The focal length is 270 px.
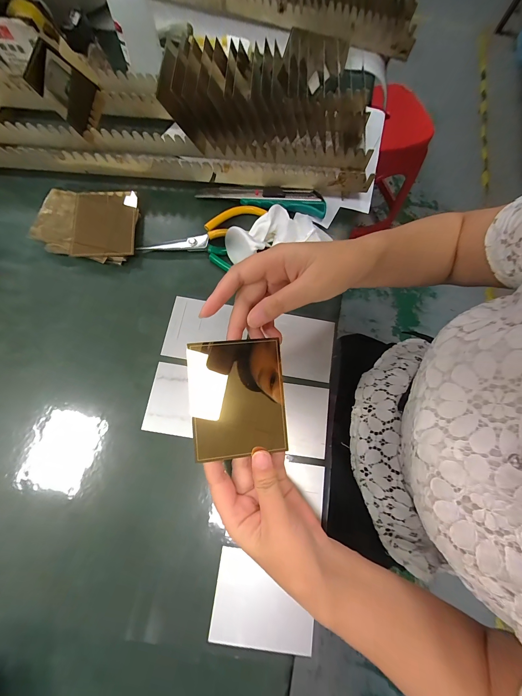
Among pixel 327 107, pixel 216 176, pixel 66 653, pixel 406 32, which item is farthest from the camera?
pixel 406 32

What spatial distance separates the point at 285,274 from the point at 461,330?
182 mm

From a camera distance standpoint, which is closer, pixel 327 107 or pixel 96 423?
pixel 96 423

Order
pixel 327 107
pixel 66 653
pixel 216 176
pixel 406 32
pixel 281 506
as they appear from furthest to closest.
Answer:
pixel 406 32
pixel 327 107
pixel 216 176
pixel 66 653
pixel 281 506

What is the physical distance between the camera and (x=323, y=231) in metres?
0.382

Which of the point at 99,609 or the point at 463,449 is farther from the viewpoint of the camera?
the point at 99,609

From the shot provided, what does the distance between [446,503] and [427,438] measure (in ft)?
0.181

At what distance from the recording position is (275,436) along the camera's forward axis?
23.8cm

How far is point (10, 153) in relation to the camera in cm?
34.3

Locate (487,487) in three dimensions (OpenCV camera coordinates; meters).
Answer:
(0.168, 0.104, 0.199)

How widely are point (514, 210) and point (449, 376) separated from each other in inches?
6.62

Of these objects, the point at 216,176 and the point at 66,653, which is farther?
the point at 216,176

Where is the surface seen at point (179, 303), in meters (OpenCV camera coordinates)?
(-0.105, -0.057, 0.345)

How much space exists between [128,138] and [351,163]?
1.006 ft

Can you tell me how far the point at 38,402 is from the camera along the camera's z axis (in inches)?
12.11

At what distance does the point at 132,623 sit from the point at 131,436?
17.4cm

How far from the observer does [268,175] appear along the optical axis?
0.356 meters

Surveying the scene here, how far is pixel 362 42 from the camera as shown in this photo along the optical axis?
1.458 feet

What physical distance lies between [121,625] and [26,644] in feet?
0.275

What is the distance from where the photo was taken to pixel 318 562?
0.213 metres

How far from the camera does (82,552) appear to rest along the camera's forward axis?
270mm

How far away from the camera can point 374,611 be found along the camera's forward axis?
0.222 meters

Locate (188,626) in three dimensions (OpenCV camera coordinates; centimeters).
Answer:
(-7.1, 27.2, 26.1)
